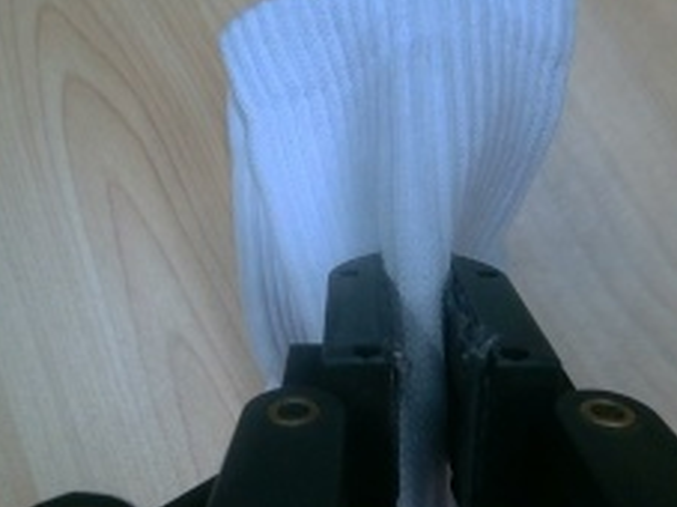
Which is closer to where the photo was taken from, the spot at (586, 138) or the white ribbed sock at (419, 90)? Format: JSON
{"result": "white ribbed sock at (419, 90)"}
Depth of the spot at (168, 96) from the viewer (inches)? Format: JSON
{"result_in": 7.7}
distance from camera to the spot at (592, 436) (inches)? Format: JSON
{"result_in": 2.6}
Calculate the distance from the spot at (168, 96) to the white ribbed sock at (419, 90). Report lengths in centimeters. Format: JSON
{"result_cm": 11.1}
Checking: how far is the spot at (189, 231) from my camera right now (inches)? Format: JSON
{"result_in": 7.1}
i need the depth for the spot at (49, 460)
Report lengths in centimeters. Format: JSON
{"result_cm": 16.4}
